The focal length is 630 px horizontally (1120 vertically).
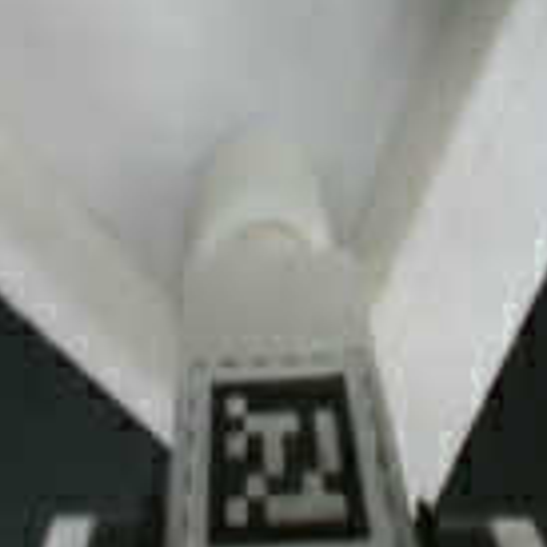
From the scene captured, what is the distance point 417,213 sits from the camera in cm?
12.6

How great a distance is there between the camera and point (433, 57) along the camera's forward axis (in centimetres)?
14.1

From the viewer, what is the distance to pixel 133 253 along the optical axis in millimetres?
152

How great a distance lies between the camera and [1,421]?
0.163m

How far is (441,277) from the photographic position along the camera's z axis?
0.129 metres

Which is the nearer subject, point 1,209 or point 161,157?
point 1,209

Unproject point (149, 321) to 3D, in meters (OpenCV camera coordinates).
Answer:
(-0.028, 0.006, 0.141)

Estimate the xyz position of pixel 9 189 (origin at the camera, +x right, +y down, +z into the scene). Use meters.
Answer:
(-0.056, -0.010, 0.132)

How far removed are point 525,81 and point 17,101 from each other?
0.108 metres

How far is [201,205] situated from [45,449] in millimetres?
61

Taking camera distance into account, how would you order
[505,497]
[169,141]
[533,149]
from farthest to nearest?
1. [505,497]
2. [169,141]
3. [533,149]

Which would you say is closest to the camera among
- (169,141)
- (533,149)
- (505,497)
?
(533,149)

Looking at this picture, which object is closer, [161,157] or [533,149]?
[533,149]

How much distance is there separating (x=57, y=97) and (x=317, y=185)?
0.198 feet

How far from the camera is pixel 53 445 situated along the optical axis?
0.165 meters

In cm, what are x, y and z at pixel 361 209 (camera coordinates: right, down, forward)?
(2.1, -0.9, 15.2)

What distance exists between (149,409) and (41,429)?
49 mm

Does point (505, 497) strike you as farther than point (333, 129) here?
Yes

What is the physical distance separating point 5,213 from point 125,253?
3.1cm

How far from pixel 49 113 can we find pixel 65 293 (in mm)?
30

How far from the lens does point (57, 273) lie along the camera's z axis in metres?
0.128

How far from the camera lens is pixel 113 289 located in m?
0.139

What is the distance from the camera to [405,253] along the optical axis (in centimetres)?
12.8
